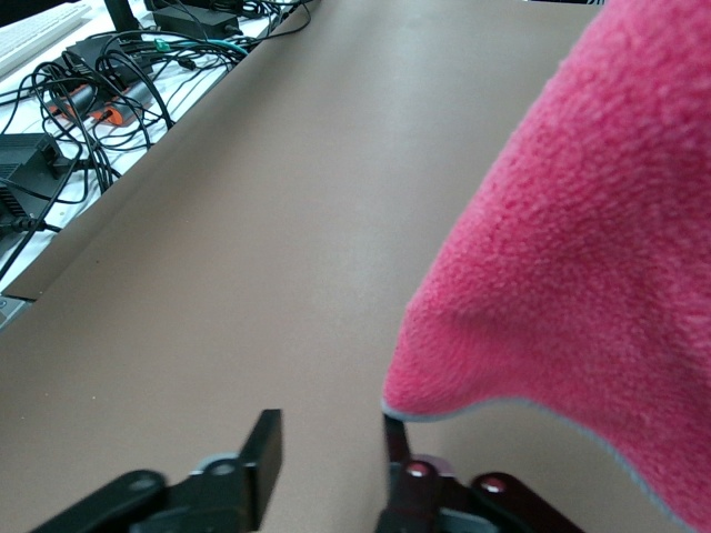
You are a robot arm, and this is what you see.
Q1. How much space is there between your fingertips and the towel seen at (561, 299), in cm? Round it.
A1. About 10 cm straight-line.

